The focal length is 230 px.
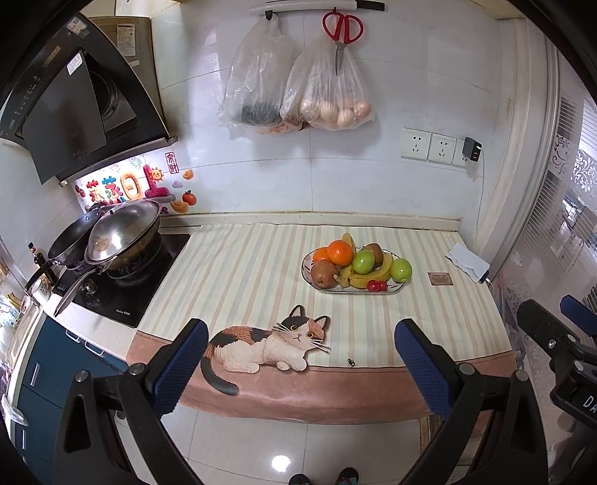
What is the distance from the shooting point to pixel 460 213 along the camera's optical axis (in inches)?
26.76

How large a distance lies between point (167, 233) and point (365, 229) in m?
0.747

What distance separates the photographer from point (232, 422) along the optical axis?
0.899 m

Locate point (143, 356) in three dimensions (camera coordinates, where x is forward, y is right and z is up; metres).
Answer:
(0.425, -0.388, -0.252)

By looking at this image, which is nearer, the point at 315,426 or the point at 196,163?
the point at 196,163

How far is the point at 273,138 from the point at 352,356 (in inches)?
23.40

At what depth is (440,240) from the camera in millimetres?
687

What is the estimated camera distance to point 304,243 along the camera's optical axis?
70.7cm

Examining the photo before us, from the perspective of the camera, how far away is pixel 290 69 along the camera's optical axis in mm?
387

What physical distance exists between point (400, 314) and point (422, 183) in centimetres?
42.1

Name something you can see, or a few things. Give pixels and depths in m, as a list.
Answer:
- tabletop (231, 276): 0.620 m

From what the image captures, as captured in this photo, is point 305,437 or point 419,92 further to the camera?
point 305,437

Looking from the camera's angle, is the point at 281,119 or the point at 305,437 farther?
the point at 305,437

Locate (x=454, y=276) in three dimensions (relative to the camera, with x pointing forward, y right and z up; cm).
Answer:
(56.4, 45.5, -6.6)

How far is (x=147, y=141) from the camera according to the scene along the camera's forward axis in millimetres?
517

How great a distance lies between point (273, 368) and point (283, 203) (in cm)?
51.6

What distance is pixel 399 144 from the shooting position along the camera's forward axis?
561 mm

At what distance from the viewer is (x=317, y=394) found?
1.226ft
